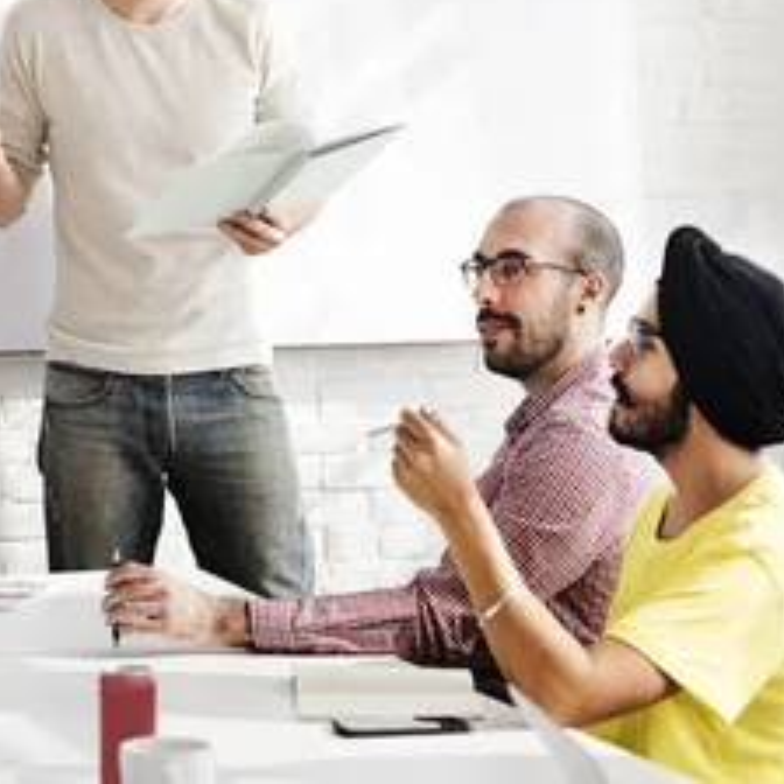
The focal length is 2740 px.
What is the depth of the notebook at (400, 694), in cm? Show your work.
Edges: (291, 694), (480, 694)
Actual span across the line of sight ≈ 21.6 cm
Apparent span = 480 - 291 = 189 px
Depth = focal length × actual span / apparent span = 2740 × 21.6 / 189 = 313.1 cm
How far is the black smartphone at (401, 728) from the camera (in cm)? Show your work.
Edges: (330, 729), (472, 724)
Actual span across the line of sight ≈ 15.7 cm
Apparent span = √((472 - 330)² + (729 - 724)²) = 142 px
Depth = focal length × actual span / apparent span = 2740 × 15.7 / 142 = 302.9 cm
